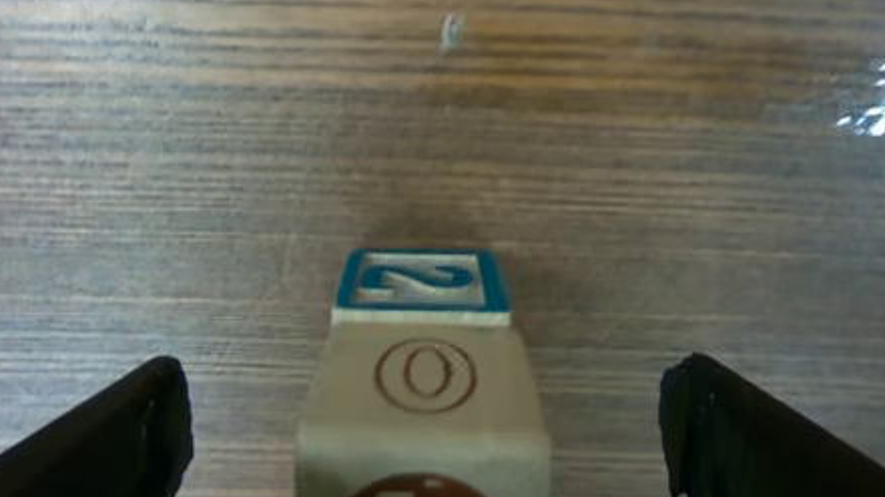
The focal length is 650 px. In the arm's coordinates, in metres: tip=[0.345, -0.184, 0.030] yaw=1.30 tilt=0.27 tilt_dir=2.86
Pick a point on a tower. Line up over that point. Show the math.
Tower: pixel (424, 421)
Going straight down, the gripper lands at: (430, 392)
Gap right in the image ≈ -0.001 m
Gap up in the image ≈ 0.006 m (measured in the arm's xy plane; from this camera angle, the point appears below the landing spot)
Image right, in the arm's axes = (cos(yaw), sin(yaw)) = (cos(1.30), sin(1.30)) = (0.267, 0.964)
Image up, in the arm's axes = (-sin(yaw), cos(yaw)) = (-0.964, 0.267)
Move = gap right * image right + gap up * image up = -0.001 * (0.267, 0.964) + 0.006 * (-0.964, 0.267) = (-0.006, 0.001) m
New position = tip + move = (0.345, -0.184) + (-0.006, 0.001) = (0.339, -0.183) m
Distance to move = sqrt((-0.006)^2 + 0.001^2) = 0.006 m
Already lined up (within 0.02 m)? 0.006 < 0.02, so yes
